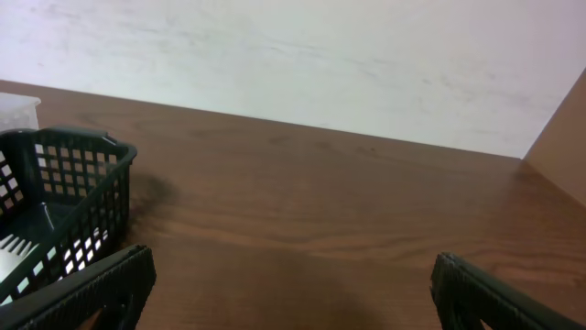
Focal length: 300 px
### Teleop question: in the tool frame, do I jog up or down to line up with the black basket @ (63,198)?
Down

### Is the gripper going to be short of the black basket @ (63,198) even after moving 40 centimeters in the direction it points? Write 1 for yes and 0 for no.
0

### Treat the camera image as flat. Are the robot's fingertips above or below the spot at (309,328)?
Above

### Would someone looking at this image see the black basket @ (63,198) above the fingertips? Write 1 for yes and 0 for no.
1

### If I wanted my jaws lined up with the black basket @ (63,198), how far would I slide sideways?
Left 24.7 centimeters

